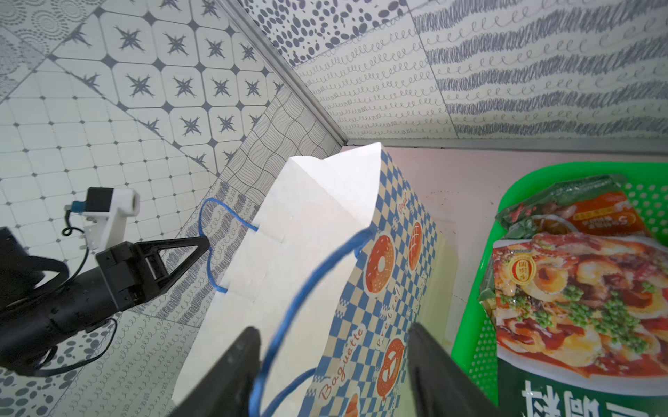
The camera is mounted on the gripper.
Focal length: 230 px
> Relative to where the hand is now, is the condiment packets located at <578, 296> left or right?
right
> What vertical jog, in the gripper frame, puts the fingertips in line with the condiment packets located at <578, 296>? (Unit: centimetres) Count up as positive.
-7.2
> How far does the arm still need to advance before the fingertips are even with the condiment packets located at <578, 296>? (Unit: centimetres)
8.9
